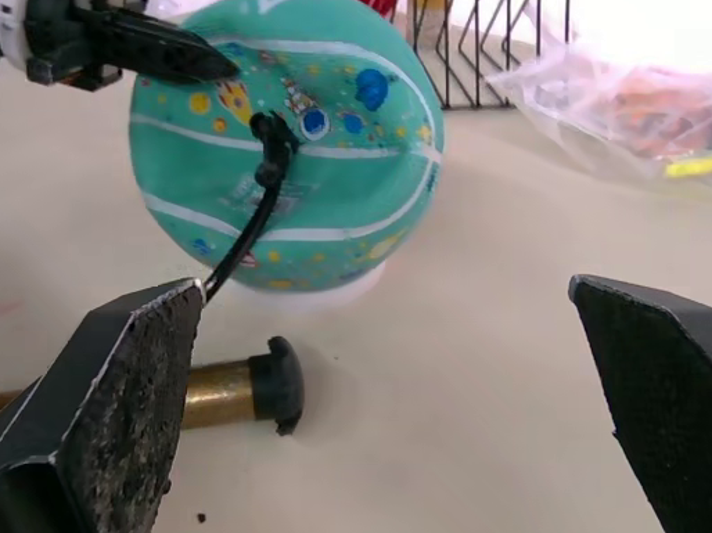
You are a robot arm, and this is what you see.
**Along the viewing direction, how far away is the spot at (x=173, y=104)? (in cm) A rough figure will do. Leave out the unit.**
30

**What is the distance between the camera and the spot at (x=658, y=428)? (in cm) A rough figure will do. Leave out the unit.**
8

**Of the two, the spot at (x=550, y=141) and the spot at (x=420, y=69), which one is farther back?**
spot at (x=550, y=141)

